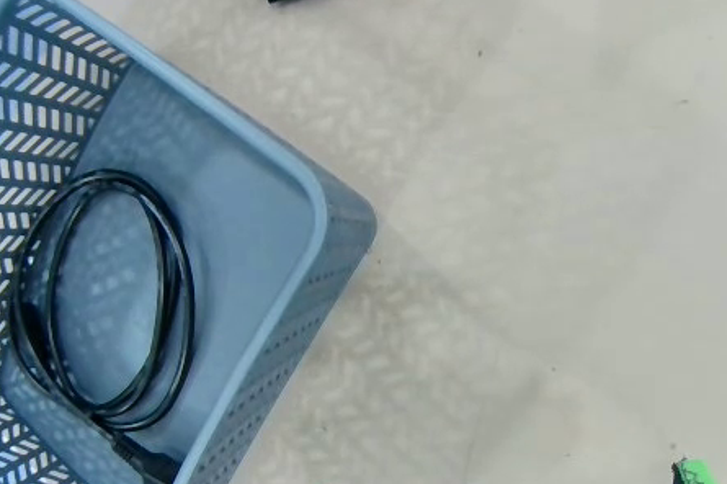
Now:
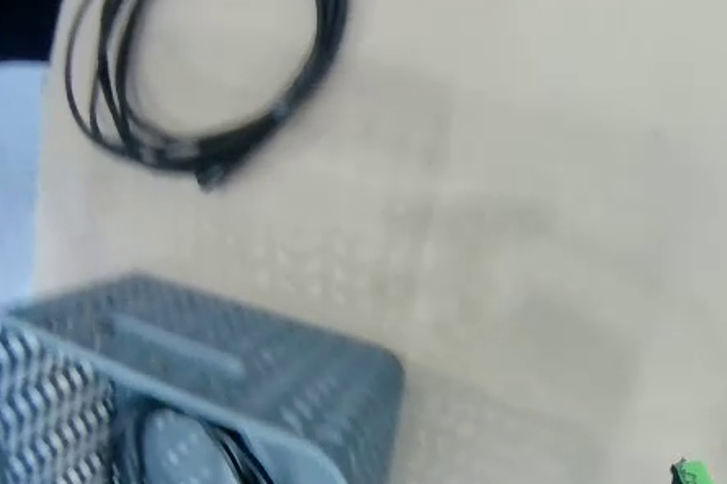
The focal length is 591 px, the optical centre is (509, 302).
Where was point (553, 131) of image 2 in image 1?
[598, 67]
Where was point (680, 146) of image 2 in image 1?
[701, 123]
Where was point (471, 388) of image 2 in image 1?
[432, 272]
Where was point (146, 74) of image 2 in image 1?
out of view
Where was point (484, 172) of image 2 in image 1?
[525, 77]
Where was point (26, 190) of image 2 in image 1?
hidden
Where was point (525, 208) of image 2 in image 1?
[549, 121]
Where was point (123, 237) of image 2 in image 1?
[165, 20]
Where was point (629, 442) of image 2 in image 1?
[564, 384]
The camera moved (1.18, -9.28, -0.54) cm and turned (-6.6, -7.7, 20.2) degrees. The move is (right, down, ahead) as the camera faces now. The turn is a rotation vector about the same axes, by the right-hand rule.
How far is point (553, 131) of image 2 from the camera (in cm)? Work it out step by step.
Same point in image 1: (598, 67)
Lens distortion: too large to triangulate
Depth by eye ≈ 28.8 cm
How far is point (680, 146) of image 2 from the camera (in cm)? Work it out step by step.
Same point in image 1: (701, 123)
Lens distortion: too large to triangulate
Depth by eye ≈ 28.6 cm
